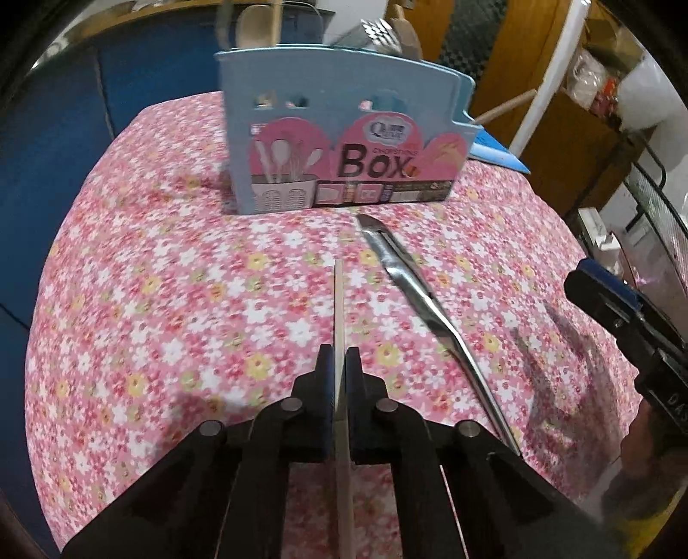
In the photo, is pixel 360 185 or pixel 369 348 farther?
pixel 360 185

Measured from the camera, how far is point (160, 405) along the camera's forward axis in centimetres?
9.2

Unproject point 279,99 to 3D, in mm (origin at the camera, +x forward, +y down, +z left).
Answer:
(108, -96, 33)

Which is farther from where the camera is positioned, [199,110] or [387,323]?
[199,110]

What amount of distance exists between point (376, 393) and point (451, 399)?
0.057m

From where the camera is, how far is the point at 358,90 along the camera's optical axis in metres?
0.111

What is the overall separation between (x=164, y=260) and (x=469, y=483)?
0.176 m

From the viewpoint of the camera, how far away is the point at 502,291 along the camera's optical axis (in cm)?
15.6

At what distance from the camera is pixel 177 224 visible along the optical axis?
0.149m

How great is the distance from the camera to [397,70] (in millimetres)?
104

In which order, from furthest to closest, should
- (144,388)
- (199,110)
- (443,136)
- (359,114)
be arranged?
(199,110) → (443,136) → (359,114) → (144,388)

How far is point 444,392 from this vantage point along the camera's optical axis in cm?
11.6

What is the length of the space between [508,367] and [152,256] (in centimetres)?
22.4

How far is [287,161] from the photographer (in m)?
0.140

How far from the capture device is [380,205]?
7.17 inches

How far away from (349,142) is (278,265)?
0.082 metres

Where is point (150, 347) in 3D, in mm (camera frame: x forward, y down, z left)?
(105, 30, 97)

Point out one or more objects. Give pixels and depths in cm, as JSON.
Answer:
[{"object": "pale wooden chopstick", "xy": [339, 310], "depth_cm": 12.9}, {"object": "steel knife", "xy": [412, 293], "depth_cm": 14.2}, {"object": "blue utensil box", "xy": [344, 142], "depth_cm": 13.7}]
